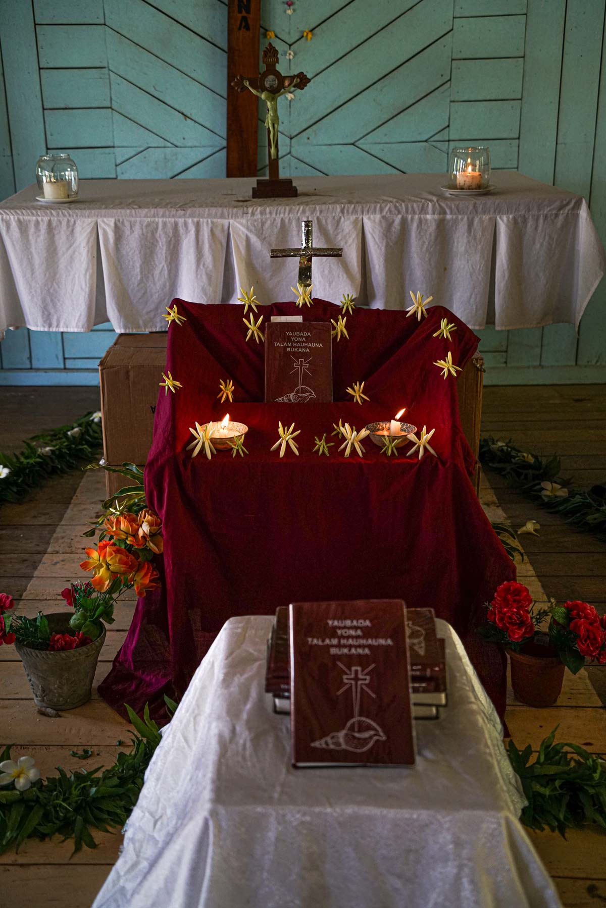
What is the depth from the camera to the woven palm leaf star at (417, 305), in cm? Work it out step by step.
Edges: (417, 291), (410, 316)
Real size across the line of sight: about 6.2 cm
Size in the image = sqrt((417 - 410)^2 + (316 - 291)^2) = 26 px
Focal length: about 890 px
Distance from the camera = focal length * real size / size in the image = 890 * 6.2 / 26 = 212.2 cm
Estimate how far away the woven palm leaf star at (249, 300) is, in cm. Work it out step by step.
Edges: (252, 286), (244, 315)
Real size across the line of sight: about 7.3 cm
Size in the image = sqrt((252 - 244)^2 + (315 - 286)^2) = 30 px
Distance from the camera = focal length * real size / size in the image = 890 * 7.3 / 30 = 216.6 cm
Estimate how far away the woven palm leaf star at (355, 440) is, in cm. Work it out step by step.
Edges: (347, 423), (347, 458)
Real size across the line of sight: about 7.4 cm
Size in the image = 458 - 423 = 35 px
Distance from the camera = focal length * real size / size in the image = 890 * 7.4 / 35 = 188.2 cm
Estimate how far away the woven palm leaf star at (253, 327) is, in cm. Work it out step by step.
Edges: (252, 312), (253, 339)
Real size across the line of sight: about 6.7 cm
Size in the image = sqrt((253 - 252)^2 + (339 - 312)^2) = 27 px
Distance from the camera = focal length * real size / size in the image = 890 * 6.7 / 27 = 220.9 cm
